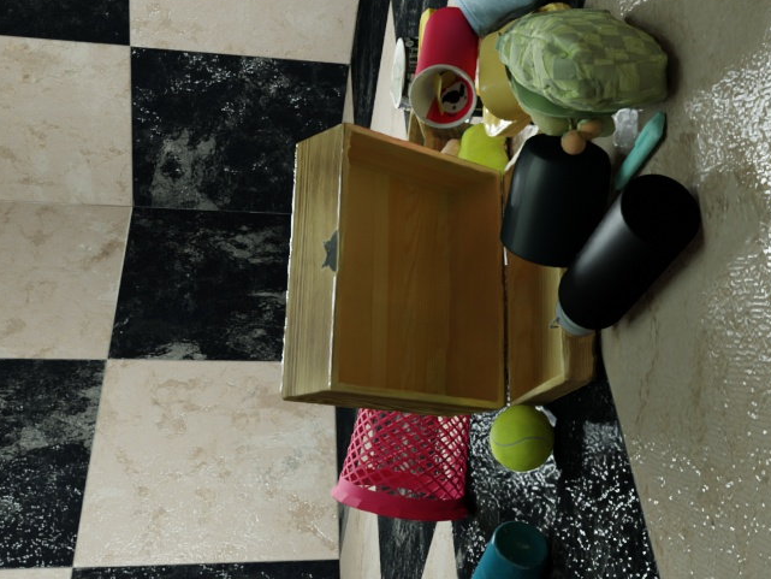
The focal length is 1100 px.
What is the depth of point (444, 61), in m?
1.20
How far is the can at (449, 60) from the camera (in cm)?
143.7
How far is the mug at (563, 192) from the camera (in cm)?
97.8
